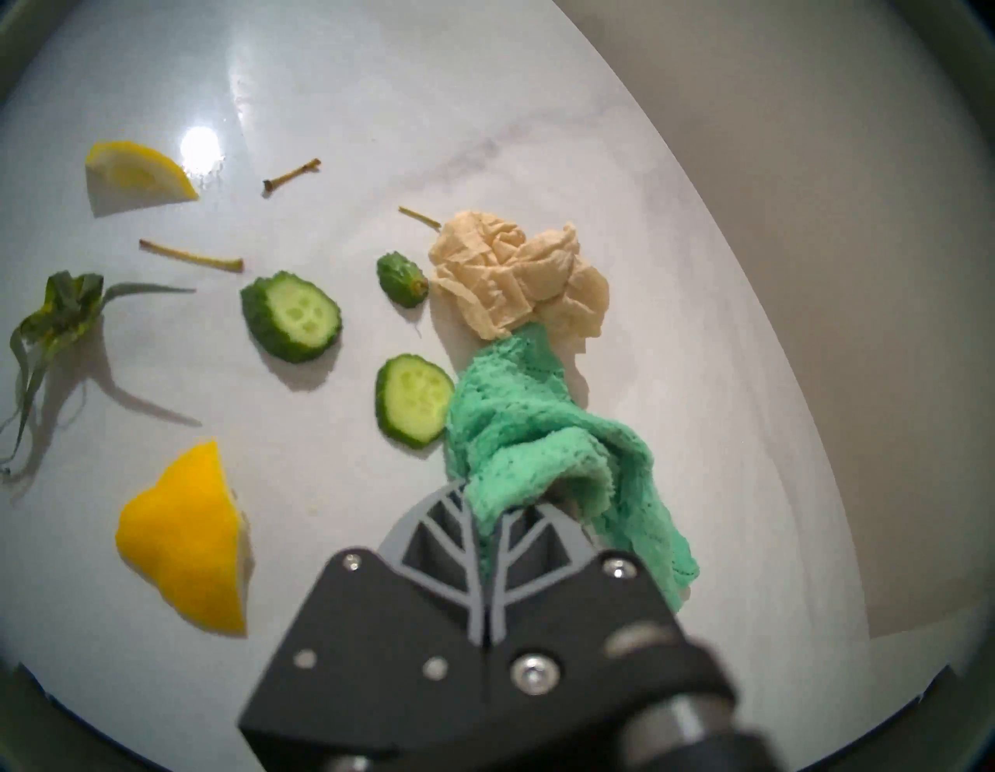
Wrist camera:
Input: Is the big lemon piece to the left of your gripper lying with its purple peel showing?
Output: Its peel is showing, but it's yellow rather than purple.
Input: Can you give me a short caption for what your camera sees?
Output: A gripper works over a pale marbled surface strewn with food scraps, stems, a cloth and a paper wad.
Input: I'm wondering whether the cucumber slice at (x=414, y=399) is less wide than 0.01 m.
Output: Nope.
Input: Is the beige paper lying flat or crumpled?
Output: It's crumpled up into a loose wad.
